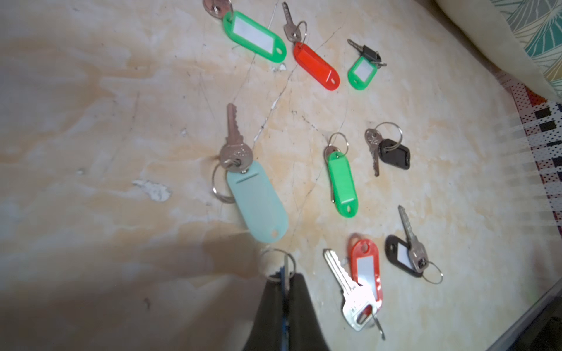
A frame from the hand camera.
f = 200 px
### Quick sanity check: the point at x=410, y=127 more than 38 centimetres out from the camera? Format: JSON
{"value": false}

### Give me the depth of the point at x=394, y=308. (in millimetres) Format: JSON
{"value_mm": 151}

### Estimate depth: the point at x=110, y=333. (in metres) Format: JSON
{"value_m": 0.079}

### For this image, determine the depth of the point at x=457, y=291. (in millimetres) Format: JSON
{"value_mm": 195}

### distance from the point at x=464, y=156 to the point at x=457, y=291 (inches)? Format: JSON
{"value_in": 6.7}

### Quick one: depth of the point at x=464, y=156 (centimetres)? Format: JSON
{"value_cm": 27.1}

